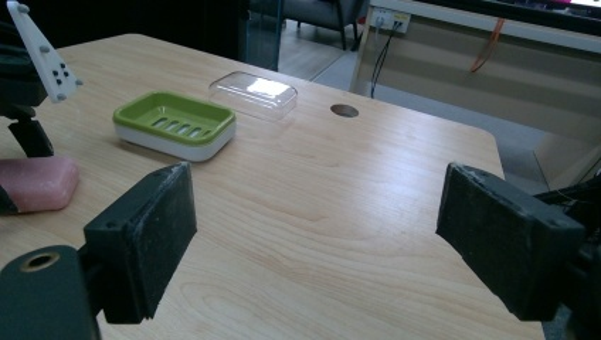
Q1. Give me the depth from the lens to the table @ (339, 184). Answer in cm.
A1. ~35.9 cm

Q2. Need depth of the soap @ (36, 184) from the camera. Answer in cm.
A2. ~26.5 cm

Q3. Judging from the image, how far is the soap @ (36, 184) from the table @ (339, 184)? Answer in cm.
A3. ~29.0 cm

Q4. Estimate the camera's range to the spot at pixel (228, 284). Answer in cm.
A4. ~24.2 cm

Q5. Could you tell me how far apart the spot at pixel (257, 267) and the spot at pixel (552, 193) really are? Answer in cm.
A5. ~145.2 cm

